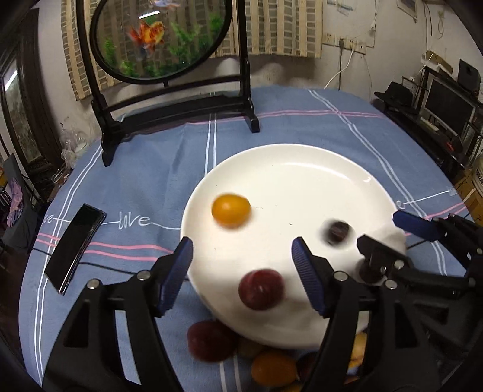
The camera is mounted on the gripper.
For this image, determine the depth of the round white ceramic plate at pixel x=302, y=169.
Answer: Approximately 0.255m.
For this image, determine the depth of the red round fruit at pixel x=261, y=289.
Answer: Approximately 0.126m.
For this image, determine the depth of the desk at pixel x=151, y=169.
Answer: Approximately 0.291m.
For this image, determine the depth of the smooth orange round fruit at pixel x=231, y=210.
Answer: Approximately 0.187m.
gripper aperture needed for the smooth orange round fruit at pixel x=231, y=210?
Answer: Approximately 0.042m.
